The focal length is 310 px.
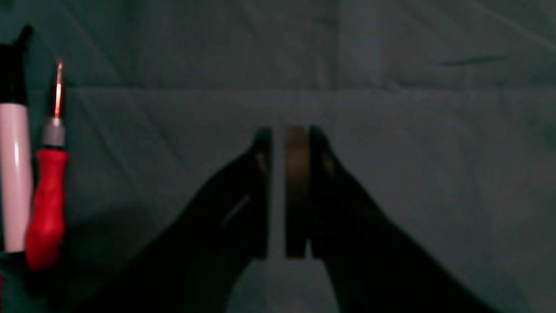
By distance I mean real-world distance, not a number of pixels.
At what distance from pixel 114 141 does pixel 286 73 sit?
0.124 m

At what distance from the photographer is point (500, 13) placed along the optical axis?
0.167m

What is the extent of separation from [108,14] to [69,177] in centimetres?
11.4

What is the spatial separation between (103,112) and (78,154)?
34 millimetres

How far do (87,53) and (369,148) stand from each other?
0.199 m

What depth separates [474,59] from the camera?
0.552 ft

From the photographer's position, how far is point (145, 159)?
0.675 feet

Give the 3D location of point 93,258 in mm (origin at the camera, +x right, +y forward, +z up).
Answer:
(-126, 209, -70)

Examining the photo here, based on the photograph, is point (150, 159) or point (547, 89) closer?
point (547, 89)

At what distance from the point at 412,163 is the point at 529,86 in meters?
0.074

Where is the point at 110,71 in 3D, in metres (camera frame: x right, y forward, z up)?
(-0.112, 0.213, 0.057)

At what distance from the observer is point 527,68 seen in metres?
0.163

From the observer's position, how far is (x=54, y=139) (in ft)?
0.698

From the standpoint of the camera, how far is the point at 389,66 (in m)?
0.177

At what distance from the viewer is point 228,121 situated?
0.195 m

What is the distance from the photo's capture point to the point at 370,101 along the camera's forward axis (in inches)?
7.02

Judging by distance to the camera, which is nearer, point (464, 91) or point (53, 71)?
point (464, 91)

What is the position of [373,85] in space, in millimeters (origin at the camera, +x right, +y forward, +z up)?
(56, 178, 41)

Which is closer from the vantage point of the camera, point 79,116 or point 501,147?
point 501,147

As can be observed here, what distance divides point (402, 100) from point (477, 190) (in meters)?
0.066

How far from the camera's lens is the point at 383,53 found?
17.8 centimetres
